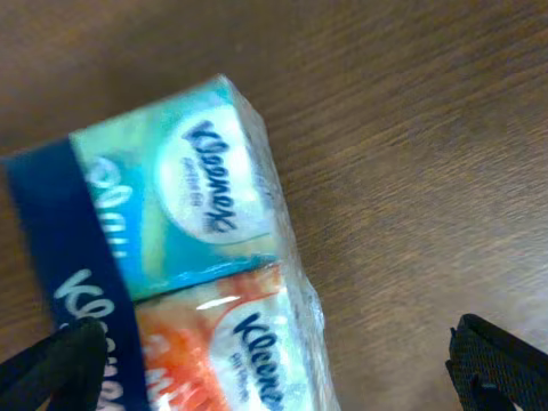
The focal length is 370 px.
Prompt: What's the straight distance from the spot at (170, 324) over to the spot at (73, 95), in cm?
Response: Just about 12.6 cm.

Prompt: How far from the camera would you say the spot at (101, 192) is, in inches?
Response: Its depth is about 4.0 in.

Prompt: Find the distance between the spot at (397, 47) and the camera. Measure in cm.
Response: 15.7 cm from the camera.

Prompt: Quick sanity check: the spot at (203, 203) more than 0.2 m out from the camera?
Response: No

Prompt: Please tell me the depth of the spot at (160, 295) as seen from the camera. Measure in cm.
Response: It's 10.0 cm away.

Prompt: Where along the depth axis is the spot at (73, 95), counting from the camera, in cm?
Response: It's about 17.1 cm away.

